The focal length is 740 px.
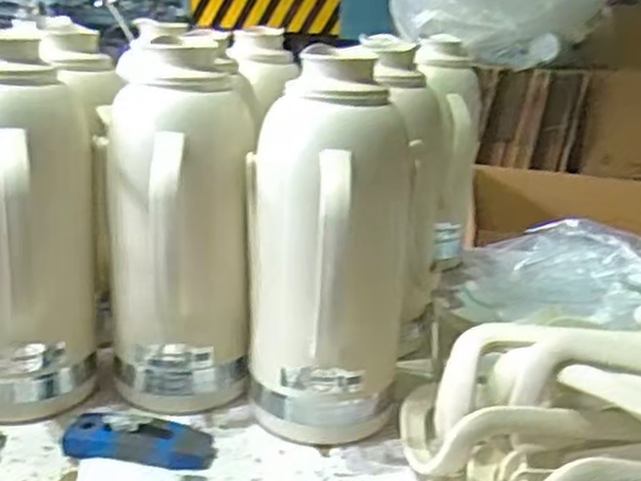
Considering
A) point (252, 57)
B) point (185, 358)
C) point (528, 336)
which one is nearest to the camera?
point (528, 336)

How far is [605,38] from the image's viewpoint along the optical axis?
230.4 cm

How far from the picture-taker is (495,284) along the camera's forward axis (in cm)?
111.5

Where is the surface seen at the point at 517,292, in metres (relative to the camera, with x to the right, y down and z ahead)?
(0.291, 0.077, 1.082)

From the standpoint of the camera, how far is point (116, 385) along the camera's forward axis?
2.670 ft

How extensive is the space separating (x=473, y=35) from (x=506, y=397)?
169.6 centimetres

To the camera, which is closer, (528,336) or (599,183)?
(528,336)

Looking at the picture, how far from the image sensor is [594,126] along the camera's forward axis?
2.256 meters

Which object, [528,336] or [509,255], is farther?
[509,255]

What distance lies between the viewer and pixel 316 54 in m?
0.695

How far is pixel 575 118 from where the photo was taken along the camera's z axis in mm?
2242

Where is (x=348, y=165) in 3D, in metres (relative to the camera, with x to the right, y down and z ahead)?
(0.024, -0.065, 0.639)

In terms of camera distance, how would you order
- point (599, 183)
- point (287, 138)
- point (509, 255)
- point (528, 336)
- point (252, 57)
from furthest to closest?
1. point (599, 183)
2. point (509, 255)
3. point (252, 57)
4. point (287, 138)
5. point (528, 336)

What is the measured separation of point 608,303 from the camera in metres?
1.042

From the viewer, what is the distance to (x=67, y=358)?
77.6 cm

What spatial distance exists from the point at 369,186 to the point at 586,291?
57.4 centimetres

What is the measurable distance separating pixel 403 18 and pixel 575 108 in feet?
2.014

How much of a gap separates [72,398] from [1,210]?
0.791 feet

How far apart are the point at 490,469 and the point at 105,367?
1.408 feet

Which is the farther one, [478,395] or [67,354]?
[67,354]

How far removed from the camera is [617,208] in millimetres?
2076

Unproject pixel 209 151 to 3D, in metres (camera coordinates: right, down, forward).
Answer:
(-0.107, -0.086, 0.716)

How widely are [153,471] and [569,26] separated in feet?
6.519
